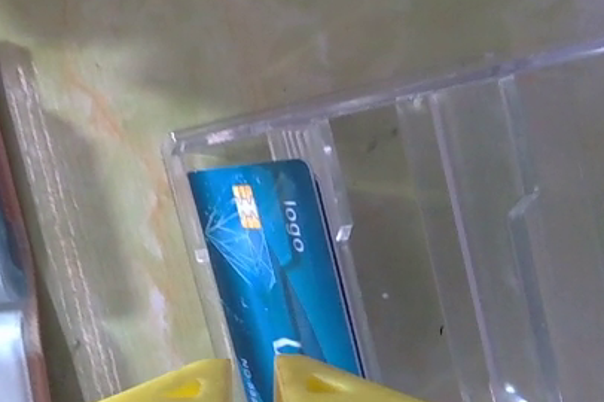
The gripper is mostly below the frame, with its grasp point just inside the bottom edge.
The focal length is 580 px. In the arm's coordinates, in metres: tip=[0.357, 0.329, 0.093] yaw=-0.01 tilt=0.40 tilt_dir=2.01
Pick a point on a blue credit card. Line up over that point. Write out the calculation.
Blue credit card: at (275, 291)
Where the gripper would land: (284, 301)
Offset right in the picture ≈ -0.003 m
Offset up in the picture ≈ 0.001 m
Picture right, in the arm's axes = (cos(yaw), sin(yaw)) = (cos(-0.01), sin(-0.01)) = (1.000, -0.010)
Picture up, in the arm's axes = (-sin(yaw), cos(yaw)) = (0.010, 1.000)
Move = offset right × picture right + offset up × picture up = -0.003 × (1.000, -0.010) + 0.001 × (0.010, 1.000) = (-0.003, 0.001) m
Target = tip + move = (0.357, 0.329) + (-0.003, 0.001) = (0.354, 0.330) m
Length of the move = √((-0.003)² + 0.001²) = 0.003 m
Already lined up (within 0.02 m)? 0.003 < 0.02, so yes
